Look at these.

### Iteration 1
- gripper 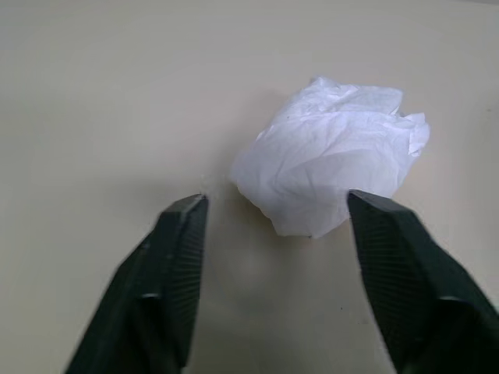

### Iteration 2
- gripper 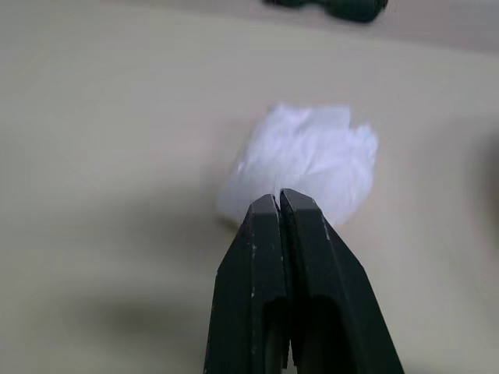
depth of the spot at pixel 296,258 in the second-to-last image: 10.6 centimeters
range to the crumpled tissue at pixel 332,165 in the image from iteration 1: 10.5 centimeters
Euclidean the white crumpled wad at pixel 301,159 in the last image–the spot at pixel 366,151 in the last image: 2.7 centimeters
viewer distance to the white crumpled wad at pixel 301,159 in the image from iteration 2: 12.2 centimeters
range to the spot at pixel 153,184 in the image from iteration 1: 13.2 centimeters
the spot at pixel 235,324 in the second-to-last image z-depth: 9.4 centimeters
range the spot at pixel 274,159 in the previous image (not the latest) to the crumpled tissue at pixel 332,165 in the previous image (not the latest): 2.0 centimeters
